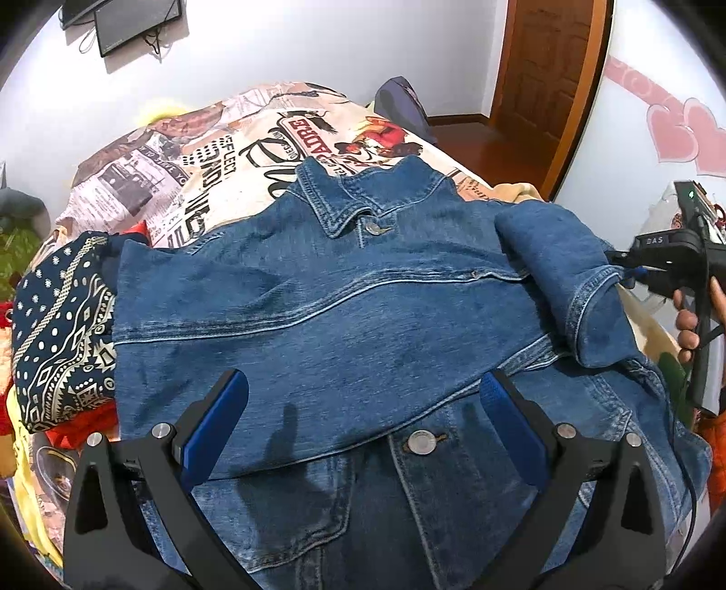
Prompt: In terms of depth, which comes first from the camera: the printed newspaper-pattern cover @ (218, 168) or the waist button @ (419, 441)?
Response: waist button

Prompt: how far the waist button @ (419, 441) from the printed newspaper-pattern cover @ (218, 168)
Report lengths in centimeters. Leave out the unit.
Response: 50

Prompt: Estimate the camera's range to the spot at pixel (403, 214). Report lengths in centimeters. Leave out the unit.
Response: 28

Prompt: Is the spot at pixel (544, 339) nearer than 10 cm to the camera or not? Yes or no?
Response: No.

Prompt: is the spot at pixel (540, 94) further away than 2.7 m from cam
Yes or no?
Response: No.

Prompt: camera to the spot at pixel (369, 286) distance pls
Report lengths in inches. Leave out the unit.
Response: 8

